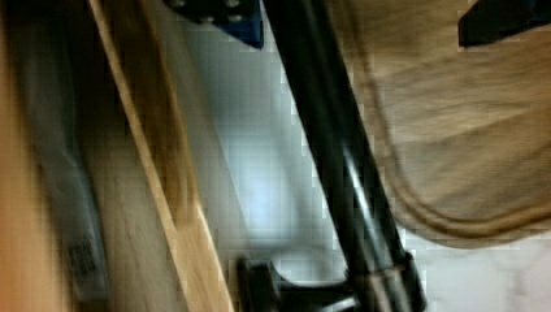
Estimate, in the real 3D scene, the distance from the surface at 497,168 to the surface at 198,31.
7.1 inches.
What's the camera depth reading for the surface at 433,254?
9.1 inches.
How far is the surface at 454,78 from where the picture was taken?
8.5 inches.
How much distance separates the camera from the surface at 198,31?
8.9 inches.
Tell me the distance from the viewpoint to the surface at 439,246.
9.1 inches.
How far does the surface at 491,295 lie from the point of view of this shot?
9.1 inches.
